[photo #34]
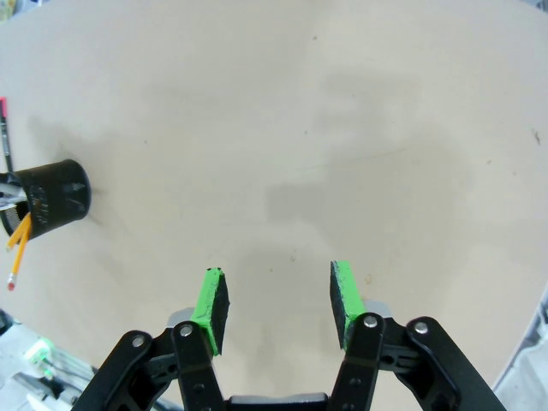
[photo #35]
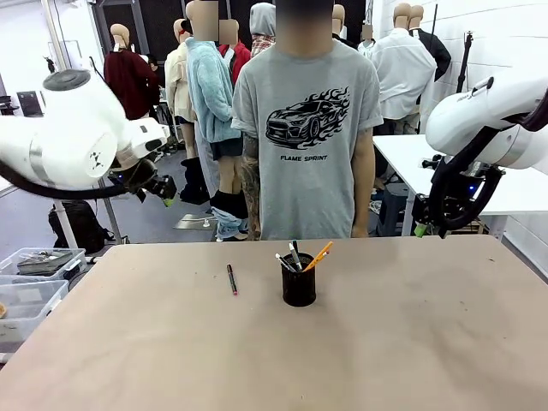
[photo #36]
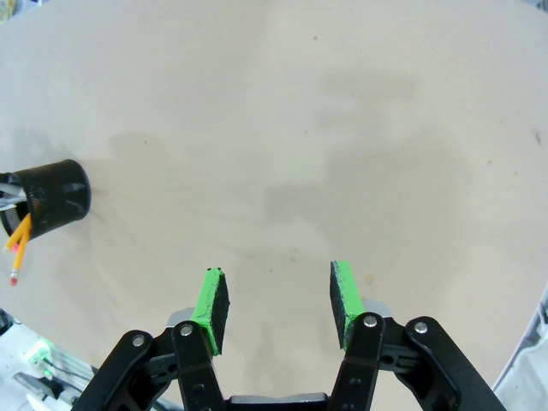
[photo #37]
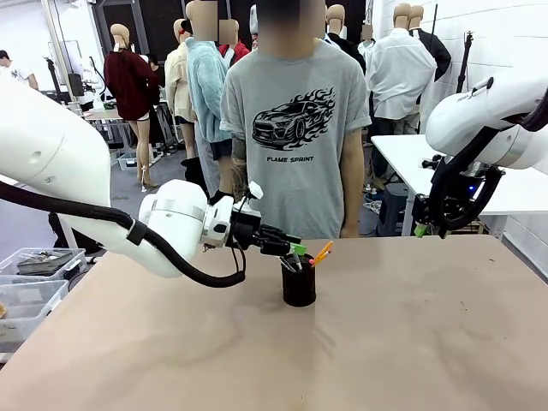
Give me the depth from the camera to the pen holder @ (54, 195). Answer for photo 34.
28.2cm
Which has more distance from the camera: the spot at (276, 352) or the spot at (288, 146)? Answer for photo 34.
the spot at (276, 352)
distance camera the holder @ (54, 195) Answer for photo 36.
28.1cm
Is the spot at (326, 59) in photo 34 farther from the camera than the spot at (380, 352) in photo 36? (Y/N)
Y
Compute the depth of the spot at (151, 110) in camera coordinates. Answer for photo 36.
29.2cm
